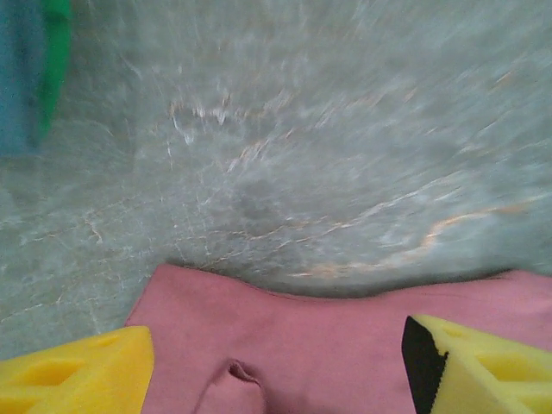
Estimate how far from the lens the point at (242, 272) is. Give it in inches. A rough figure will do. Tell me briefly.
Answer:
Relative to the camera, the point at (242, 272) sits at a depth of 9 in.
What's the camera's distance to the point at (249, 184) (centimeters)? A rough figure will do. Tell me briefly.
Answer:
The distance from the camera to the point at (249, 184) is 22 cm.
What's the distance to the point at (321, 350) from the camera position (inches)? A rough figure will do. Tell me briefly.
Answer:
Relative to the camera, the point at (321, 350) sits at a depth of 9 in.
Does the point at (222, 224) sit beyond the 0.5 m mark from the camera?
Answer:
No.
